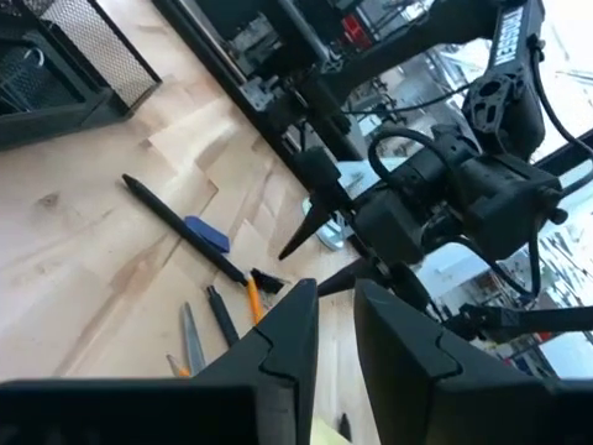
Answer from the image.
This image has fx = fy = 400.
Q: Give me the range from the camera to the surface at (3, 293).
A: Approx. 16.5 centimetres
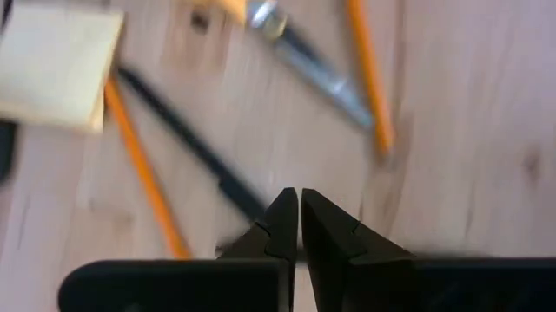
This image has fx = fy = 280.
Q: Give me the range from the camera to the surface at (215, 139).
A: Approx. 17.0 centimetres
